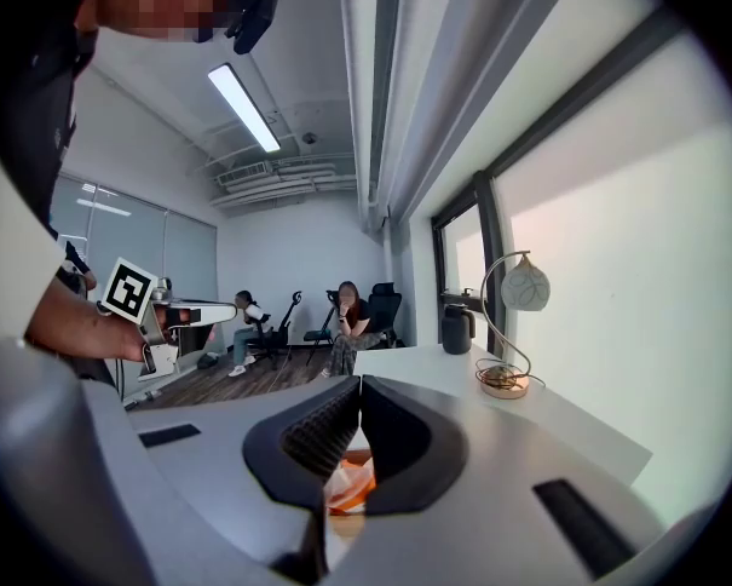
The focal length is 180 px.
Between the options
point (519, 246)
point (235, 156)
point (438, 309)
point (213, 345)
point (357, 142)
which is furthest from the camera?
point (213, 345)

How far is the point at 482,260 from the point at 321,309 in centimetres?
246.9

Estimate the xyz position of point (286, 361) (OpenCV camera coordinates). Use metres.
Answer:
(-1.232, 1.065, 2.609)

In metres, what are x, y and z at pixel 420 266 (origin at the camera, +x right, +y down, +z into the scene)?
(0.589, -0.280, 1.922)

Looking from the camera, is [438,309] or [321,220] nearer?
[438,309]

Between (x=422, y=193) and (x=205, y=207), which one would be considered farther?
(x=205, y=207)

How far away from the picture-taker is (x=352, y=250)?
296.9 centimetres

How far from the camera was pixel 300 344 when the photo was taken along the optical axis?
10.081 ft

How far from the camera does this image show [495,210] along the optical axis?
94.8 cm

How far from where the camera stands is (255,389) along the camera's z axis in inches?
71.25

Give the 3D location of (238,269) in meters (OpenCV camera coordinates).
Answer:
(-2.304, -0.421, 2.904)

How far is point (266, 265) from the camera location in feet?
9.63

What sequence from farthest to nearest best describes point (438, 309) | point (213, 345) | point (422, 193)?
1. point (213, 345)
2. point (438, 309)
3. point (422, 193)

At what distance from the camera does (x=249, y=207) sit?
2.90 m

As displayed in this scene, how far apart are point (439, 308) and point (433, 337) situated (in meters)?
0.34

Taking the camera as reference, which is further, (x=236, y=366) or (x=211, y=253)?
(x=211, y=253)

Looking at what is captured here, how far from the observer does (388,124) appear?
816 millimetres

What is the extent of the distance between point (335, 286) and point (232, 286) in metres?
1.94

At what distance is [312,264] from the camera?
9.732 ft

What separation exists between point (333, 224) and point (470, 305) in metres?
2.45

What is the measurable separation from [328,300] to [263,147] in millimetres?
2372

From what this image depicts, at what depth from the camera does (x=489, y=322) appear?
1.636 feet

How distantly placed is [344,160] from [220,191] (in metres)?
2.46
